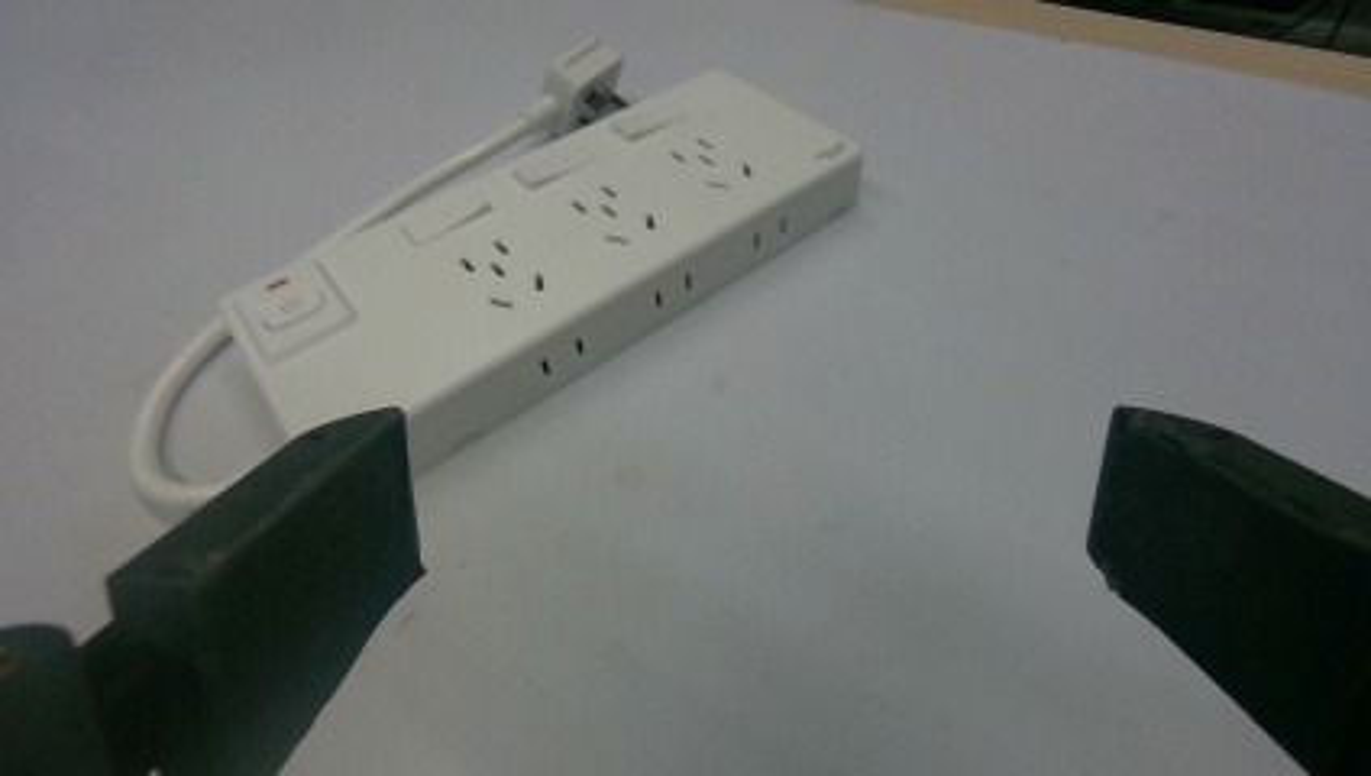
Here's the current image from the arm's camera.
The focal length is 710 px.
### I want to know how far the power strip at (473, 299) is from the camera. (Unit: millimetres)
217 mm.

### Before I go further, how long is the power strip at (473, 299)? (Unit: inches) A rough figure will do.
8 in.

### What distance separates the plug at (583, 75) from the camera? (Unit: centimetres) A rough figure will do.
29 cm.

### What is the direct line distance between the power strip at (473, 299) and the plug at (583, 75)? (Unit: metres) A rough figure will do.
0.12 m.

